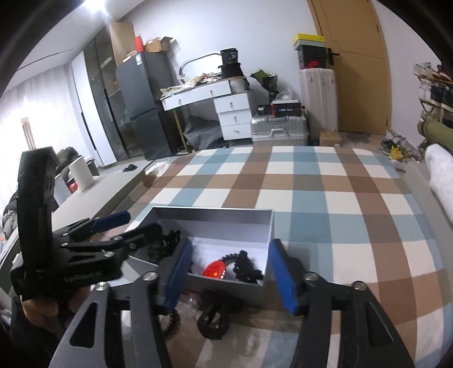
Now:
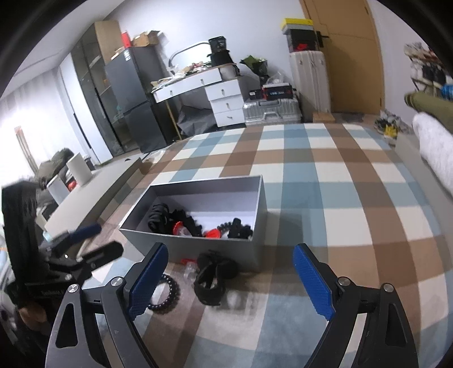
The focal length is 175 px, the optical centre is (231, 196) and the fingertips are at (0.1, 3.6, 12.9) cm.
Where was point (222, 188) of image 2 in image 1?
[231, 218]
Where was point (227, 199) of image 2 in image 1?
[235, 230]
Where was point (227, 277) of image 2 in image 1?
[231, 311]
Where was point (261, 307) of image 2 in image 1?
[263, 342]
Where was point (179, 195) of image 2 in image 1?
[183, 220]
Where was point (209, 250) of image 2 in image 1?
[215, 288]
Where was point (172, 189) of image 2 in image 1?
[176, 214]
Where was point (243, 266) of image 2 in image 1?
[249, 303]
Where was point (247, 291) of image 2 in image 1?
[251, 327]
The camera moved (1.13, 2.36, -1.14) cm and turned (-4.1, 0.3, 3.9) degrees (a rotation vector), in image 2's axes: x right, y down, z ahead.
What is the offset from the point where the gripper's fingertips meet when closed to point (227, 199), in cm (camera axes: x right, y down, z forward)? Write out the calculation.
Match in image 1: (235, 230)
Lens distortion: small
Corrected for the turn = (235, 230) rotated by (4.1, -0.3, -3.9) degrees = (236, 217)
Parallax in y = 217 - 199 = 18 px
Pixels from centre = 217 - 196 = 21 px
Depth = (focal length · move down - pixels from centre · move ahead) / parallax = (175 · 2.36 - 21 · (-1.14)) / 18 = (413 - (-23.94)) / 18 = 436.94 / 18 = 24.3 cm
Right of the camera = (x - centre x) · depth / focal length = (227 - 231) · 24.3 / 175 = -0.6 cm
Down from the camera = (y - centre y) · depth / focal length = (199 - 196) · 24.3 / 175 = 0.4 cm
From the fingertips = (right, down, depth) - fingertips = (-0.6, 0.4, 24.3) - (0.1, 3.6, 12.9) = (-0.7, -3.2, 11.4) cm
Between the fingers? no
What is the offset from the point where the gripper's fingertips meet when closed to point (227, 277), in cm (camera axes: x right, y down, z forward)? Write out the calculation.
Match in image 1: (231, 311)
Lens distortion: too large to triangulate
Depth by eye ≈ 17.6 cm
Right of the camera ≈ -0.5 cm
Down from the camera ≈ 8.8 cm
From the fingertips = (right, down, depth) - fingertips = (-0.5, 8.8, 17.6) - (0.1, 3.6, 12.9) = (-0.6, 5.2, 4.7) cm
Between the fingers? no
